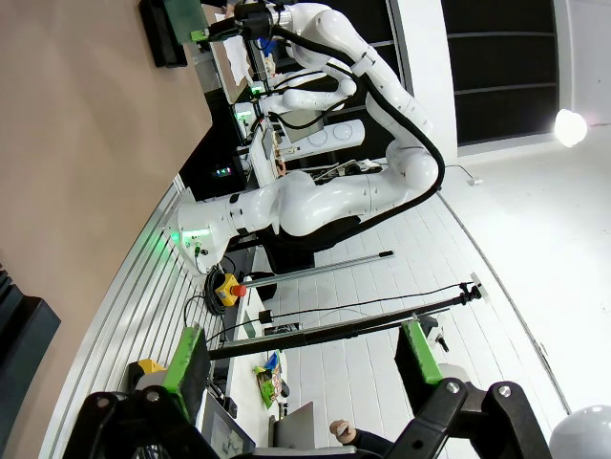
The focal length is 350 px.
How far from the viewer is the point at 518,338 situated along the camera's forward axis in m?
2.240

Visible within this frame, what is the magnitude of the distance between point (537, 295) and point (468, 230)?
1.113 m

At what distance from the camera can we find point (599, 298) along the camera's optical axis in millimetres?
2212

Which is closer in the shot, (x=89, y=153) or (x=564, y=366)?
(x=89, y=153)

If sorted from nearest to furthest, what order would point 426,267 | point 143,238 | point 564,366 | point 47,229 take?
1. point 47,229
2. point 143,238
3. point 564,366
4. point 426,267

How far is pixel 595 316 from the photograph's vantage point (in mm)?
2094

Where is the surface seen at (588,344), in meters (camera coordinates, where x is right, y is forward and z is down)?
(2.226, 1.945, 0.859)

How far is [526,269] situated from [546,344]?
34.22 inches

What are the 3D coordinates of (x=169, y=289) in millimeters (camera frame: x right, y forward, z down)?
(-335, 806, 134)

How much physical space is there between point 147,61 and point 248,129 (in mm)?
1368

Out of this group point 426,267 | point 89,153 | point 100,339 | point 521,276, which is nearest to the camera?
point 89,153

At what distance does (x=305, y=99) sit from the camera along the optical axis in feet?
6.054

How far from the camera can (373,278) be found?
3283mm

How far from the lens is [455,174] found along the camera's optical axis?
4465 millimetres

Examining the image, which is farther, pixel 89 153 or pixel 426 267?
pixel 426 267

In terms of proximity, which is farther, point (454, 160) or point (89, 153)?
point (454, 160)

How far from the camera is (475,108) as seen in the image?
451.0cm

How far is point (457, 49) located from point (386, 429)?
4641 millimetres

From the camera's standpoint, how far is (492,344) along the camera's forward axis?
2.280 m

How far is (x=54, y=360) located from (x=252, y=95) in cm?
224.4

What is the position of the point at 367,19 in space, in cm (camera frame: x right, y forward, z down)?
(81.8, 386.9, -281.5)

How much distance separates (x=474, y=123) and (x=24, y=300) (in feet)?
18.161

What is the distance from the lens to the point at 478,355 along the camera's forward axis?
7.387ft
